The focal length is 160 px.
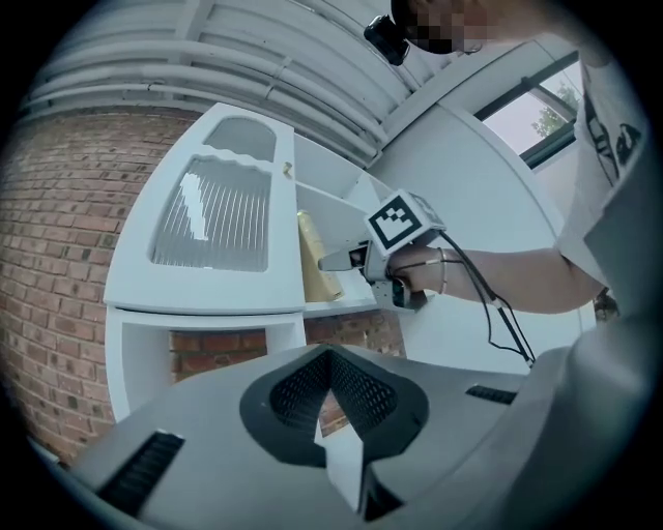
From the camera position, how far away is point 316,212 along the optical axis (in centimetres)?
49.9

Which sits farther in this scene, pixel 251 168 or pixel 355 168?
pixel 355 168

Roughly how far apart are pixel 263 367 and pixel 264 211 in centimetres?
27.7

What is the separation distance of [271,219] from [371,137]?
150.1cm

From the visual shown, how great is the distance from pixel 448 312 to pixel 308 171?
3.063 feet

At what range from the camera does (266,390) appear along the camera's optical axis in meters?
0.052

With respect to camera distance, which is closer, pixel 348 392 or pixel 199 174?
pixel 348 392

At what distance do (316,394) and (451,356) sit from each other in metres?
0.843

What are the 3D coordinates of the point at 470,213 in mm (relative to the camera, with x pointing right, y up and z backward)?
(874, 324, -770)

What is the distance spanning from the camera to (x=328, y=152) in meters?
0.594

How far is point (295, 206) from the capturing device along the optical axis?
324mm

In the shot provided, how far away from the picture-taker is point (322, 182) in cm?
73.5

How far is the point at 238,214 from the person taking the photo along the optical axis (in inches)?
9.81

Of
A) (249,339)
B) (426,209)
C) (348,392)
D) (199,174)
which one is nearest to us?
(348,392)

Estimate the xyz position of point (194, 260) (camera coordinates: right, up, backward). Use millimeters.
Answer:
(-196, 7, -181)

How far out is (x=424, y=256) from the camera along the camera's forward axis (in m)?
0.188

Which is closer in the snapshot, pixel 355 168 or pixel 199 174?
pixel 199 174

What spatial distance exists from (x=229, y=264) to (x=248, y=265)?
0.028 meters

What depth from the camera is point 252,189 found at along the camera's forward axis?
28.3 cm

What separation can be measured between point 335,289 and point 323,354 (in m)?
0.240

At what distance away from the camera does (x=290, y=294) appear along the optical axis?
0.247m

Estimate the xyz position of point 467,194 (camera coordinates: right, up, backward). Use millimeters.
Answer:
(886, 465, -780)

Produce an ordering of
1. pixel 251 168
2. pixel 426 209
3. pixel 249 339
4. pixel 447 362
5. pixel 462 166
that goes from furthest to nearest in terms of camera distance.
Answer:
pixel 462 166
pixel 447 362
pixel 249 339
pixel 251 168
pixel 426 209
